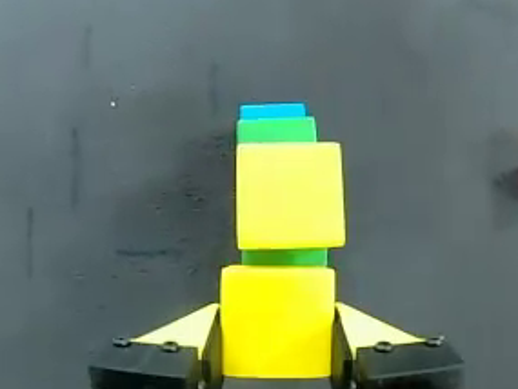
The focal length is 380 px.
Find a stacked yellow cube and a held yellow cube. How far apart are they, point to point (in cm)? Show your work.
Stacked yellow cube: pixel (289, 193), depth: about 10.8 cm
Held yellow cube: pixel (277, 322), depth: about 10.2 cm
Offset in the image plane: about 3.7 cm
Depth offset = 10.8 - 10.2 = 0.6 cm
Distance = sqrt(offset in the image plane^2 + depth offset^2) = sqrt(3.7^2 + 0.6^2) = 3.7 cm
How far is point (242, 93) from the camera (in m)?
0.212
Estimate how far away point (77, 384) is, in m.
0.169
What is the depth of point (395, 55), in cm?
22.1
